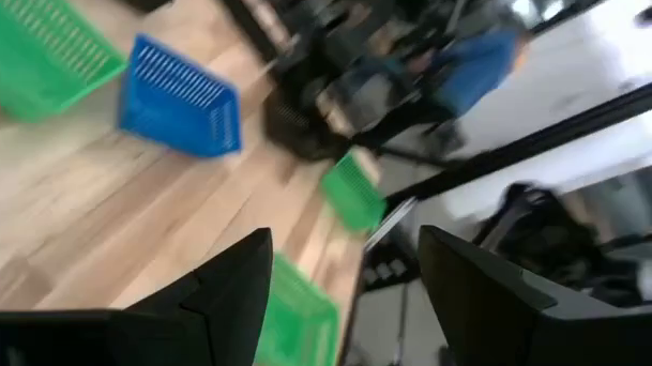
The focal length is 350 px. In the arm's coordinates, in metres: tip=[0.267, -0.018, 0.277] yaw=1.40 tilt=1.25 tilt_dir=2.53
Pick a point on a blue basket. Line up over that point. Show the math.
Blue basket: pixel (179, 105)
Where the gripper would land: (11, 364)
Offset right in the picture ≈ 0.043 m
Offset up in the picture ≈ 0.330 m
Picture right, in the arm's axes = (cos(yaw), sin(yaw)) = (cos(1.40), sin(1.40)) = (0.170, 0.985)
Picture up, in the arm's axes = (-sin(yaw), cos(yaw)) = (-0.985, 0.170)
Move = offset right · picture right + offset up · picture up = 0.043 · (0.170, 0.985) + 0.330 · (-0.985, 0.170) = (-0.318, 0.098) m
Goal = tip + move = (0.267, -0.018) + (-0.318, 0.098) = (-0.051, 0.080) m
Length of the move = √((-0.318)² + 0.098²) = 0.333 m
Lined up before moving (within 0.02 m)? 0.333 ≥ 0.02, so no
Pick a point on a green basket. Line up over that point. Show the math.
Green basket: pixel (42, 59)
Where the gripper would land: (11, 364)
Offset right in the picture ≈ -0.103 m (measured parallel to the ground, though from here the point appears right of the landing spot)
Offset up in the picture ≈ 0.266 m
Picture right, in the arm's axes = (cos(yaw), sin(yaw)) = (cos(1.40), sin(1.40)) = (0.170, 0.985)
Picture up, in the arm's axes = (-sin(yaw), cos(yaw)) = (-0.985, 0.170)
Move = offset right · picture right + offset up · picture up = -0.103 · (0.170, 0.985) + 0.266 · (-0.985, 0.170) = (-0.280, -0.056) m
Goal = tip + move = (0.267, -0.018) + (-0.280, -0.056) = (-0.013, -0.074) m
Length of the move = √((-0.280)² + (-0.056)²) = 0.286 m
Lined up before moving (within 0.02 m)? 0.286 ≥ 0.02, so no
